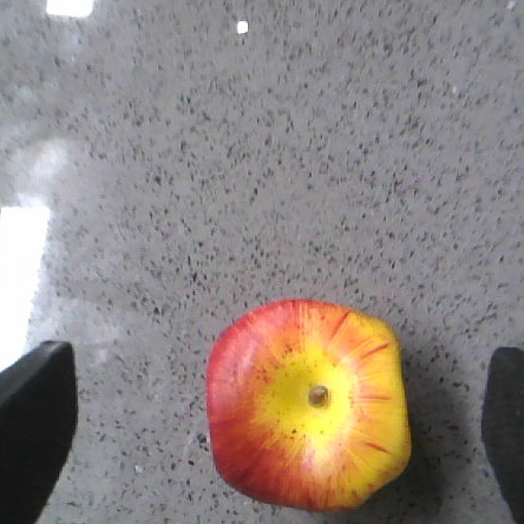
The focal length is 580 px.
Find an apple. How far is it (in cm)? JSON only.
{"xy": [308, 424], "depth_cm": 17.0}
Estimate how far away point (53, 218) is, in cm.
25.4
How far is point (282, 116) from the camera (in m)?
0.271
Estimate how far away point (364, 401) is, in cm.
16.6
